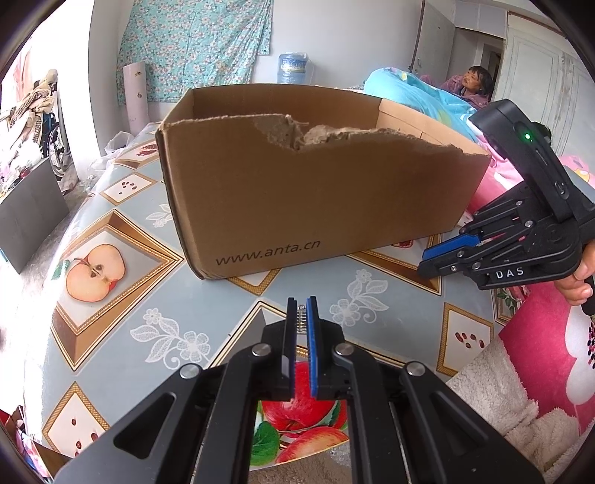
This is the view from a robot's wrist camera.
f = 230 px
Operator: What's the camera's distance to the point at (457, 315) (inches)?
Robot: 6.1
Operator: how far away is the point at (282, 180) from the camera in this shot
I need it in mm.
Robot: 115
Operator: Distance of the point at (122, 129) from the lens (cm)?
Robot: 117.6
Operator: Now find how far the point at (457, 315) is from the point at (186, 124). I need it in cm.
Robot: 22.4
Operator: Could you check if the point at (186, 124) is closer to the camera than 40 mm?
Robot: No.
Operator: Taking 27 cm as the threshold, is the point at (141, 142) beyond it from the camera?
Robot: Yes.
